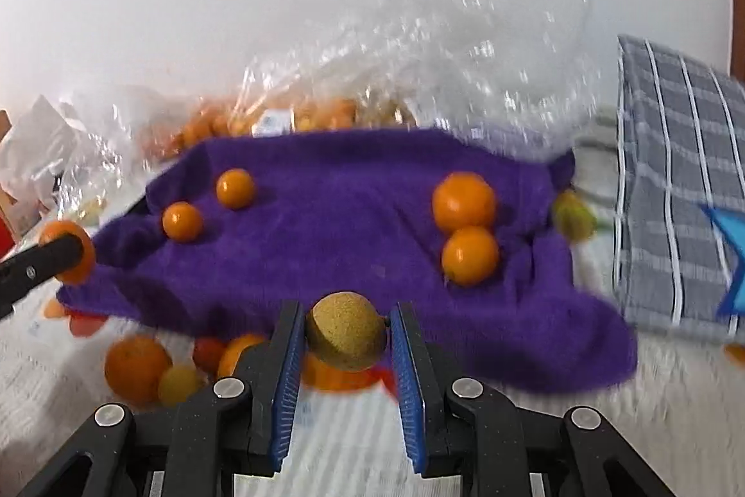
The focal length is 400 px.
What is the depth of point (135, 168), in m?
0.42
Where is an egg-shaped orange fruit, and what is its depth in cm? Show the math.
Location: (462, 200)
Edge pixels: (432, 206), (496, 196)
Size in pixels = sqrt((496 - 432)^2 + (206 - 196)^2) = 65 px
Physical size: about 4.2 cm
Distance = focal length * physical size / size in pixels = 400 * 4.2 / 65 = 25.8 cm
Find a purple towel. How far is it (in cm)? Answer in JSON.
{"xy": [341, 211], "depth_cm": 30.7}
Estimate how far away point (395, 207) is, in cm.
29.3
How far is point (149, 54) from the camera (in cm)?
56.1
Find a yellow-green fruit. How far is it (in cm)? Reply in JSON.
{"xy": [345, 332], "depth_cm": 11.0}
